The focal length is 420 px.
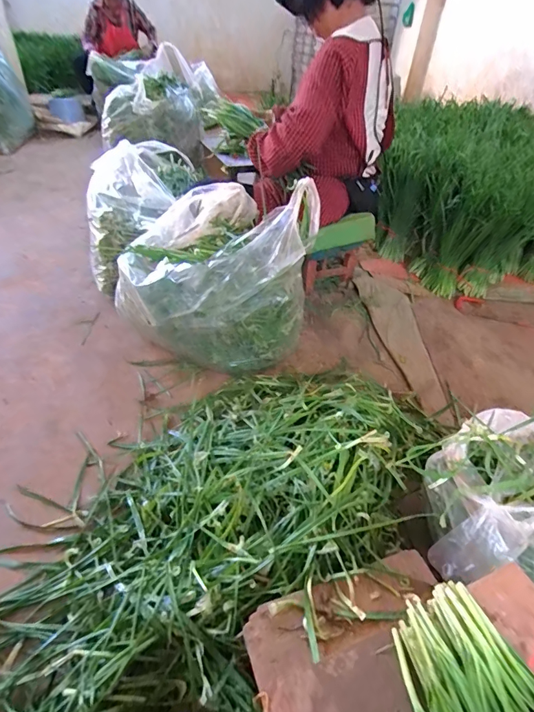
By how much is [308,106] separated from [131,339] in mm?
828

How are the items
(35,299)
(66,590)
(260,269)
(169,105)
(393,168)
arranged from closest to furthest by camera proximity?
(66,590) < (260,269) < (35,299) < (393,168) < (169,105)

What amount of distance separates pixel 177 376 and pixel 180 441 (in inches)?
10.87

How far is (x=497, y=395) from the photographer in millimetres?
1185

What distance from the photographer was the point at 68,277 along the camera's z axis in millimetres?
1596

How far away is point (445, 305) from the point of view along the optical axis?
5.022ft

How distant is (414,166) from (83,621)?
1.659 metres

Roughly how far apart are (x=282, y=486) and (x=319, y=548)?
13.0cm

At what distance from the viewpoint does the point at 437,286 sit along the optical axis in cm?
156.7

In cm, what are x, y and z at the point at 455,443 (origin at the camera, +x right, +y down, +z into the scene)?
(33.8, 15.7, 74.4)

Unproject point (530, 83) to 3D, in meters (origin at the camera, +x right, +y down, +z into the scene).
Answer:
(1.388, -1.435, 2.186)

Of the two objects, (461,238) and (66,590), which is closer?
(66,590)

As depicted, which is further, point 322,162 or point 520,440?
point 322,162

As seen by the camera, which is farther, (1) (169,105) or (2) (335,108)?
(1) (169,105)

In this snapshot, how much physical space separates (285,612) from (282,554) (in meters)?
0.086

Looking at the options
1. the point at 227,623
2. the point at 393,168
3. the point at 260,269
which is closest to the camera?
the point at 227,623

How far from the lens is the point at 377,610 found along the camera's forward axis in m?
0.644

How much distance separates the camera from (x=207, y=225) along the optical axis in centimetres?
118.4

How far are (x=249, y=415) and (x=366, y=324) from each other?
557mm

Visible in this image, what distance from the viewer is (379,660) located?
1.578ft

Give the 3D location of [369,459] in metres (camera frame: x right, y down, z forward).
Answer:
(0.205, 0.206, 0.829)

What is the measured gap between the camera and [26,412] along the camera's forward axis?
103.9cm

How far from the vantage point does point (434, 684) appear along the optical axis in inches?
17.20
